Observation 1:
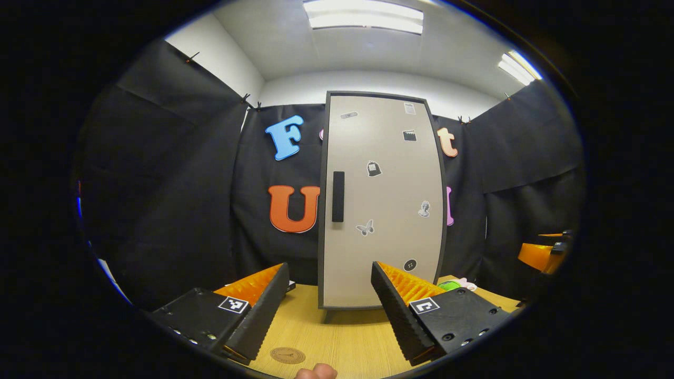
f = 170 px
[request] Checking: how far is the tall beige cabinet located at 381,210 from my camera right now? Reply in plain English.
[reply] The depth of the tall beige cabinet located at 381,210 is 432 millimeters.
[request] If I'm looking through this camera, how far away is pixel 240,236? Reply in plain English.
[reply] Pixel 240,236 is at a depth of 846 millimeters.
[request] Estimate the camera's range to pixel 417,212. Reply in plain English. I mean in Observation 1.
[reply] Looking through the camera, pixel 417,212 is about 425 millimeters away.
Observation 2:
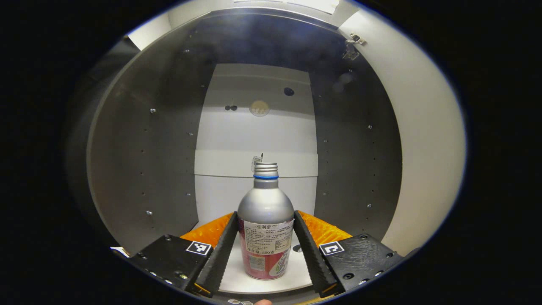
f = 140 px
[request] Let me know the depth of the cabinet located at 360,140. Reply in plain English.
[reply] The distance between the lens and the cabinet located at 360,140 is 214 millimeters.
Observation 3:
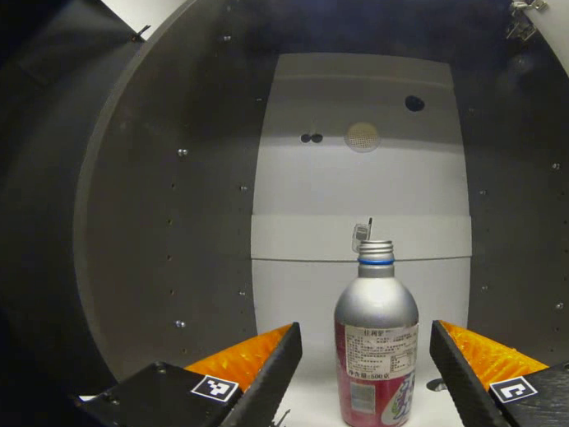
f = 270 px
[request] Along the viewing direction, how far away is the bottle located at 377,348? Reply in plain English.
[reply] Measured from the camera, the bottle located at 377,348 is 139 millimeters away.
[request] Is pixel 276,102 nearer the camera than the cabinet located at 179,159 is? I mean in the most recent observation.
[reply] no
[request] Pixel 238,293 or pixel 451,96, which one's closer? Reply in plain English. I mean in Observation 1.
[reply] The nearer to the camera, of pixel 451,96 and pixel 238,293, is pixel 238,293.
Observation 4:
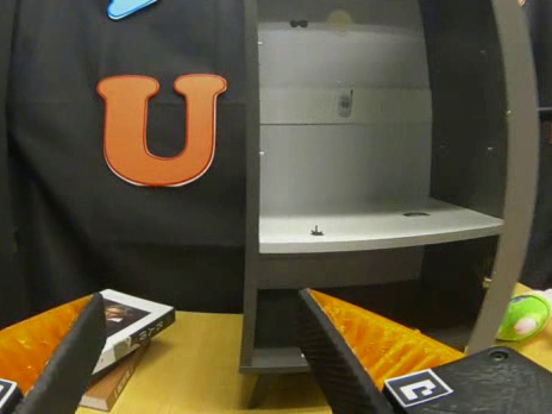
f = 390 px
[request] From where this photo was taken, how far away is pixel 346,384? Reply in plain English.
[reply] Measured from the camera, pixel 346,384 is 104 millimeters away.
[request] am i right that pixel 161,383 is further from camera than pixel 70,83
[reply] no
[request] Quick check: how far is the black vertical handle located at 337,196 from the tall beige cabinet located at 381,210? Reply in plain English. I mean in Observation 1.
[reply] The vector from the black vertical handle located at 337,196 to the tall beige cabinet located at 381,210 has a length of 124 millimeters.
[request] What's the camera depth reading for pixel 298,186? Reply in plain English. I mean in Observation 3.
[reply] Judging by eye, pixel 298,186 is 380 millimeters from the camera.
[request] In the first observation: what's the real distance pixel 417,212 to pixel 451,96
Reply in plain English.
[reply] The distance separating pixel 417,212 and pixel 451,96 is roughly 1948 millimeters.
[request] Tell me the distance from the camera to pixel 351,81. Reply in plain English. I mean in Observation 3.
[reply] In camera coordinates, pixel 351,81 has a depth of 391 millimeters.
